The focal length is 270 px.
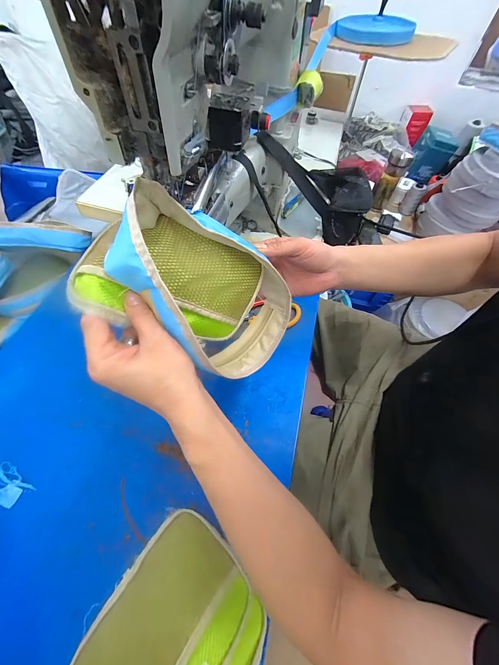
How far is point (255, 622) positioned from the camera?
0.32m

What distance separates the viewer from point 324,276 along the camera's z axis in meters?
0.37

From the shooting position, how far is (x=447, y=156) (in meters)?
0.96

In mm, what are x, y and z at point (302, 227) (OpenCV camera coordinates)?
(115, -232, 568)

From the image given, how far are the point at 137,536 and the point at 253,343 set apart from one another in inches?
11.41

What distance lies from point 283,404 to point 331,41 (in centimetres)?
93.8

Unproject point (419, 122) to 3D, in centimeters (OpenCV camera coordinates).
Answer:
(67.3, -83.6, 101.0)

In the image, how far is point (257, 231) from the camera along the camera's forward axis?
55.6 centimetres

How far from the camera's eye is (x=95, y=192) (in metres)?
0.56

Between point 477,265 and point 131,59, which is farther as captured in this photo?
point 477,265

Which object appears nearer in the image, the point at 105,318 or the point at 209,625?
the point at 105,318

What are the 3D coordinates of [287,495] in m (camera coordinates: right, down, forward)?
(0.038, 0.163, 0.291)

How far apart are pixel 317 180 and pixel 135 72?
0.53 m

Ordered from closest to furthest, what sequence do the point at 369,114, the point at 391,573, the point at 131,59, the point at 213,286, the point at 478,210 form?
the point at 131,59 < the point at 213,286 < the point at 391,573 < the point at 478,210 < the point at 369,114

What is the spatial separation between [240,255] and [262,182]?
23.6 centimetres

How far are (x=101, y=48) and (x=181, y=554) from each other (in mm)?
483

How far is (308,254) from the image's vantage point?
341 millimetres

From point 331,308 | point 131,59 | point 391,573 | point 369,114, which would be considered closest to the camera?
point 131,59

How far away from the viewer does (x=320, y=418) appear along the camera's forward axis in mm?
560

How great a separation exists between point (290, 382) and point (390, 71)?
4.192ft

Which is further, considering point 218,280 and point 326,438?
point 326,438

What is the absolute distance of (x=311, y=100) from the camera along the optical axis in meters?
0.41

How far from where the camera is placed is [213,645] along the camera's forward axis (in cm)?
29.5
